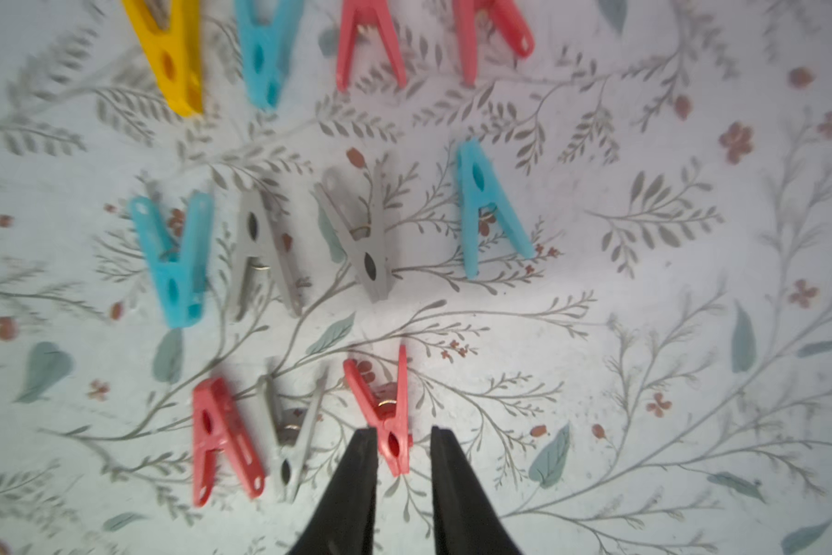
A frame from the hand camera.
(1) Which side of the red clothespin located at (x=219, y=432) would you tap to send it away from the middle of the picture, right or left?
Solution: Right
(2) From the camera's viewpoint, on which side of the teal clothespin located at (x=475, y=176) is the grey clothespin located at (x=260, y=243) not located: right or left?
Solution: Right
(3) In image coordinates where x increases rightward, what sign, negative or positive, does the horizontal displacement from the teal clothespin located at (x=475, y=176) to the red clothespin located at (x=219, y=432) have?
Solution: Negative
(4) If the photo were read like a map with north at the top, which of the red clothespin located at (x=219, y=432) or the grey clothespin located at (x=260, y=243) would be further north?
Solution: The grey clothespin
